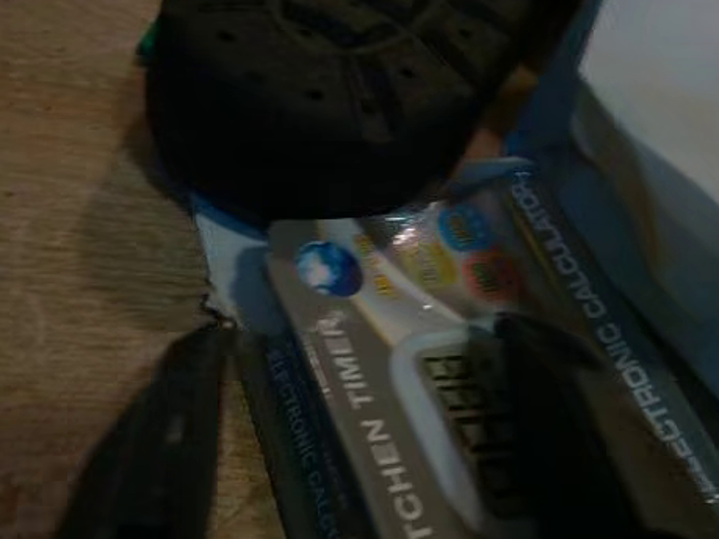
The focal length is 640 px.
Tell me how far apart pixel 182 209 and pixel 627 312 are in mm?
90

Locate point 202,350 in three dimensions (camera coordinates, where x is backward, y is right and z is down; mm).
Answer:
(-92, -23, 12)

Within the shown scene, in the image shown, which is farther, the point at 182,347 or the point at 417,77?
the point at 417,77

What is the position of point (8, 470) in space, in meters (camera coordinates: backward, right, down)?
(-0.096, -0.055, 0.031)

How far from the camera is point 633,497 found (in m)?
0.080

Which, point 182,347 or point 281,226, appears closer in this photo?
point 182,347

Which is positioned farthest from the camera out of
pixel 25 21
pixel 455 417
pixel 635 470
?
pixel 25 21

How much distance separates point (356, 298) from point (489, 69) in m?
0.060

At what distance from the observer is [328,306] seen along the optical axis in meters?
0.108

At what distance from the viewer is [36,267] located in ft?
0.369

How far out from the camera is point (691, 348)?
122 mm

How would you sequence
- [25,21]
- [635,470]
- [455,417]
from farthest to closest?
[25,21]
[455,417]
[635,470]

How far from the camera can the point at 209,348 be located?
93 millimetres

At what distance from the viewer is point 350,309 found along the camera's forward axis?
10.9 cm

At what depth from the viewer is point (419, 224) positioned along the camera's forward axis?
0.121 m

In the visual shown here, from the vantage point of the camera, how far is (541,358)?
0.111 m

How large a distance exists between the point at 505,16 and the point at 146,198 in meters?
0.088

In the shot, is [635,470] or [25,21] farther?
[25,21]

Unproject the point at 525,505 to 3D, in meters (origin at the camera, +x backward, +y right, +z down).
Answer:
(-0.103, 0.026, 0.037)

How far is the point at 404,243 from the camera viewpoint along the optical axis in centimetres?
11.8

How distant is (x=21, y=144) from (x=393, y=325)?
0.274 ft

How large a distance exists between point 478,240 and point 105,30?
10.0 centimetres

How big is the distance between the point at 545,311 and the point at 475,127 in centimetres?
4.5
